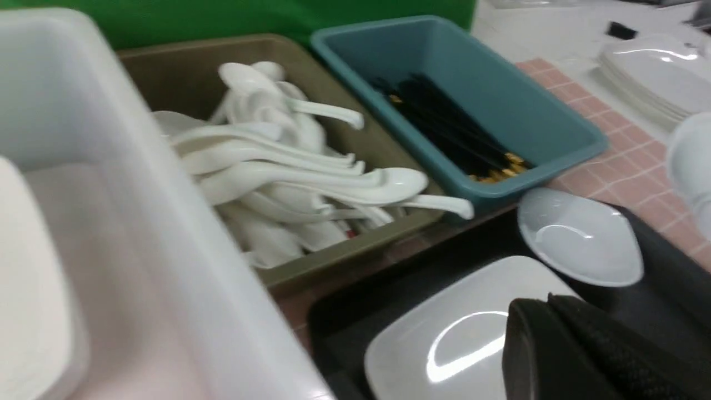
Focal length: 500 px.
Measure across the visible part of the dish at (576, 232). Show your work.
Real size: about 13.1 cm
Edge pixels: (517, 217), (641, 259)
Size in the image = sqrt((641 - 517)^2 + (259 - 217)^2) = 131 px
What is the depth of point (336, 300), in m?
0.45
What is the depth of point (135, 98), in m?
0.38
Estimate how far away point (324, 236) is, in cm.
44.4
